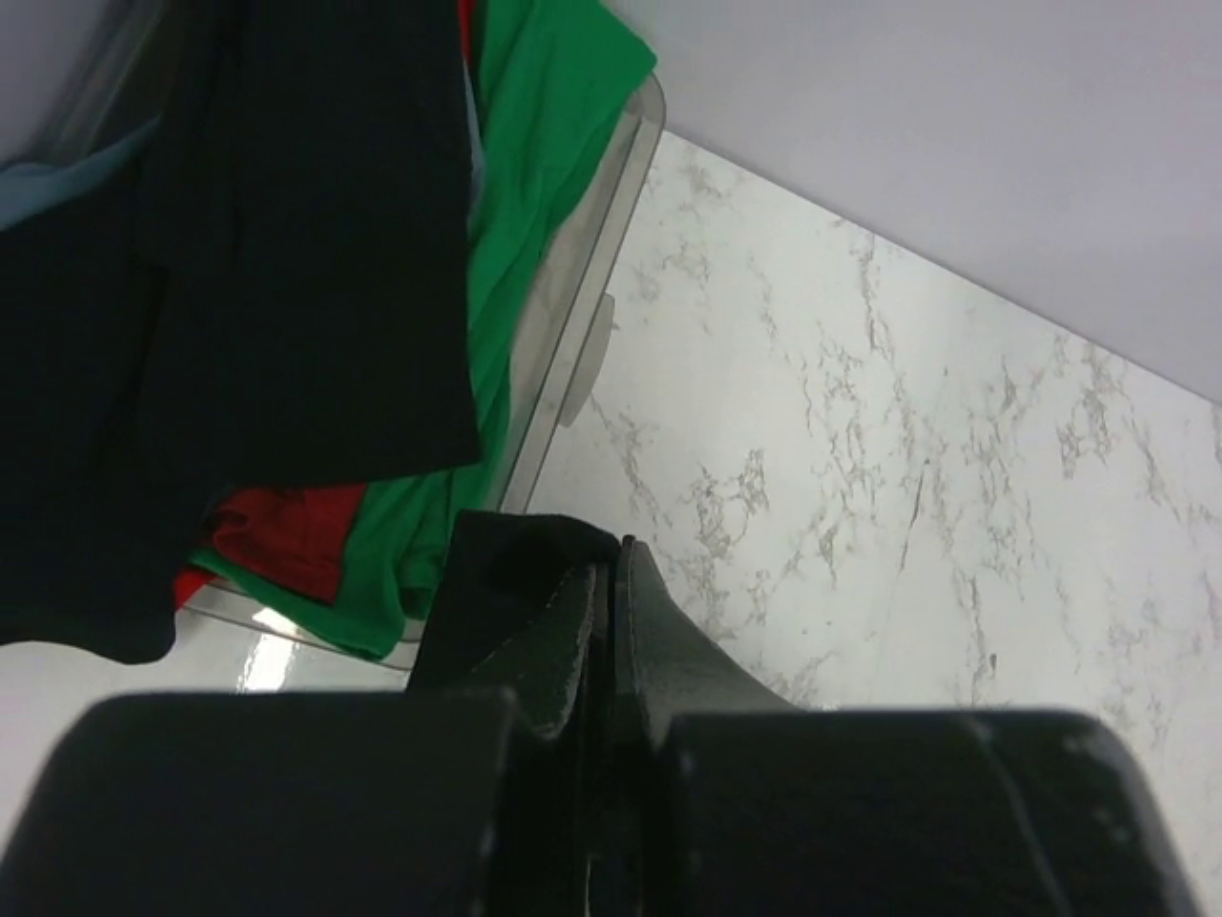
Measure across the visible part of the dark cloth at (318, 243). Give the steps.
Actual span ≈ 17.9 cm
Opposite edges: (138, 243), (466, 243)
Span in pixels = 466 - 138 = 328 px
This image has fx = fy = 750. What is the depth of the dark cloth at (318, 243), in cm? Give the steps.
Distance from the camera = focal length * actual span / span in pixels = 750 * 17.9 / 328 = 40.9 cm
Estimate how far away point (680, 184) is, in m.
0.599
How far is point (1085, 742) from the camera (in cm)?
3.3
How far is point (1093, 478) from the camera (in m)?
0.692
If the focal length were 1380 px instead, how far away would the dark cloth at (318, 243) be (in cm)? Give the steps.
Distance from the camera = focal length * actual span / span in pixels = 1380 * 17.9 / 328 = 75.3 cm
